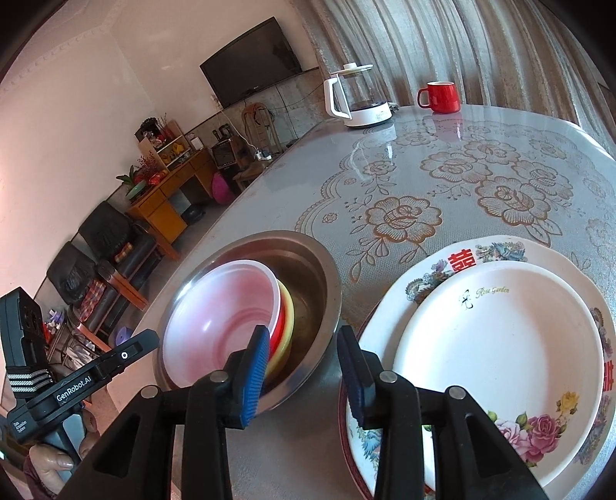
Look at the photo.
1. The steel basin seen at (320, 269) is how far from the camera, in cm?
17.2cm
2. The larger flowered plate seen at (435, 277) is how far from the camera, in cm?
14.2cm
3. The pink bowl seen at (220, 319) is how far from the camera, in cm?
19.1cm
4. The plain white plate seen at (501, 335) is how far from the camera, in cm?
11.4cm
5. The spot at (446, 382) is how far from the camera, in cm?
11.8cm
6. The spot at (217, 172) is how far from the camera, in cm?
252.4cm
7. Let me know the depth of the spot at (337, 254). In cm, please.
24.6cm
8. Could you tell me how far apart the larger flowered plate seen at (435, 277) and the spot at (270, 67) really are, in cm?
221.4cm
